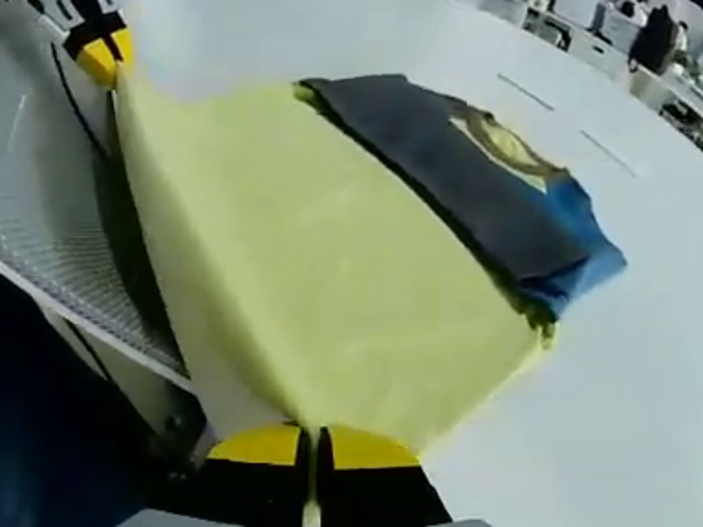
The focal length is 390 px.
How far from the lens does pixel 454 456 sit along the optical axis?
16.9 centimetres

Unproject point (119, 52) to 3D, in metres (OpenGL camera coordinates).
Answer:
(-0.181, 0.169, -0.234)

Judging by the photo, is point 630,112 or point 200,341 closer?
point 200,341

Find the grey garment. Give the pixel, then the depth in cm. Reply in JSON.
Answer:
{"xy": [475, 180], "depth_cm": 31.7}

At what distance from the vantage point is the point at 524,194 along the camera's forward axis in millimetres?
317

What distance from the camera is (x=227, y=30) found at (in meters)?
0.521

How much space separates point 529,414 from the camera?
189 millimetres

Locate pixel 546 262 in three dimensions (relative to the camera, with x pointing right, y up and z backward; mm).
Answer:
(143, -1, -259)

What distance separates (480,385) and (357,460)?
127 mm

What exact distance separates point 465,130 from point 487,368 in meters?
0.264

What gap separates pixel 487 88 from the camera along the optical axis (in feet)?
1.649

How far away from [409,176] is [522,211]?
10.0 cm

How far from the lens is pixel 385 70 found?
1.545ft

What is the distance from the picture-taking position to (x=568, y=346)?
22.3 centimetres

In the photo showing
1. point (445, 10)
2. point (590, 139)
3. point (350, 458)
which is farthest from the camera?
point (445, 10)

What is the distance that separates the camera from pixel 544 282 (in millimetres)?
244

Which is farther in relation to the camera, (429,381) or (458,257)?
(458,257)

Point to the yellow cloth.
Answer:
[310, 262]

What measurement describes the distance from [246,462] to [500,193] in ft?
0.963
